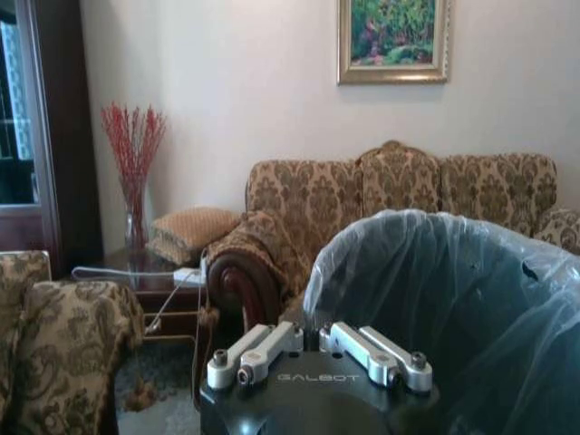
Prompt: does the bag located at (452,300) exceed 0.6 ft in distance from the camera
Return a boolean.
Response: True

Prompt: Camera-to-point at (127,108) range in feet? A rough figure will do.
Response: 7 ft

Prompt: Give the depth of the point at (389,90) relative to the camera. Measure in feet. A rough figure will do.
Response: 7 ft

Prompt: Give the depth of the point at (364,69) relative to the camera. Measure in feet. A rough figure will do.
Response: 7 ft

